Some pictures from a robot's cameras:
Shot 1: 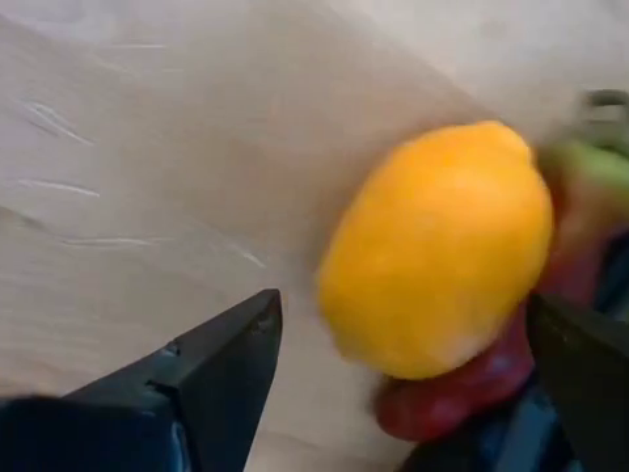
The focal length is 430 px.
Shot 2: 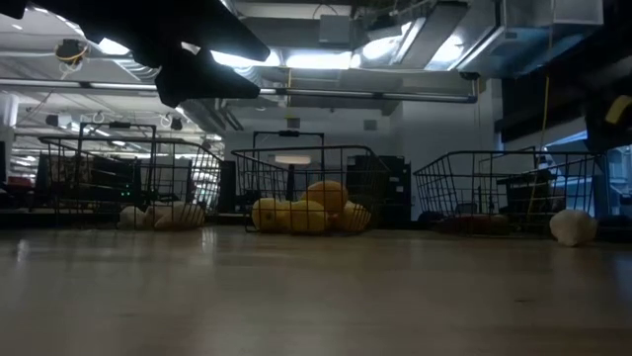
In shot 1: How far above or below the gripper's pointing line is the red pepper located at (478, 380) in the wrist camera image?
28 mm down
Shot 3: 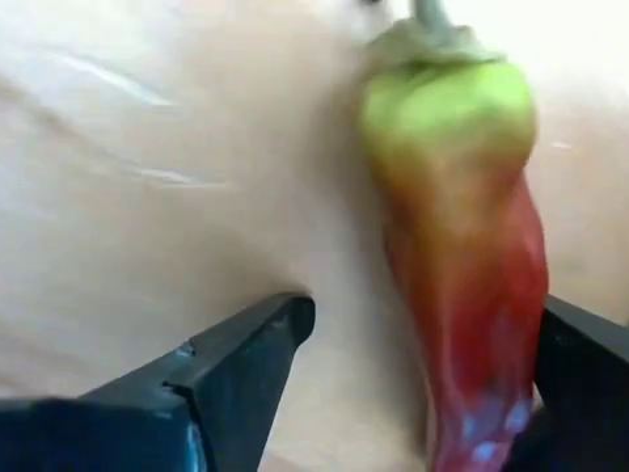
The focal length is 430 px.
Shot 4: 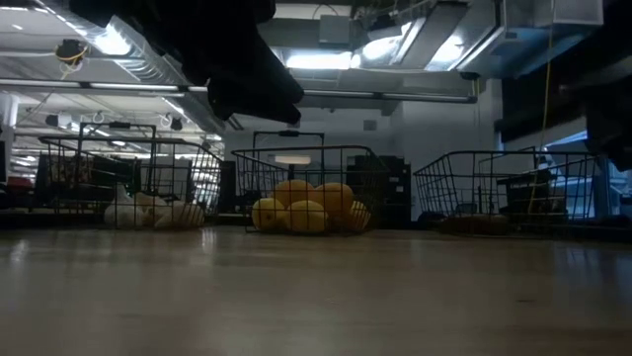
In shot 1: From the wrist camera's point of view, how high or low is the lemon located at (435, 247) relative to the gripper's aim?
20 mm up
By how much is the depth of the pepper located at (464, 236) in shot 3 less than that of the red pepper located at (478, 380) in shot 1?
43 mm
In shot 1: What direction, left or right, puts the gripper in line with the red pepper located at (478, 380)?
right
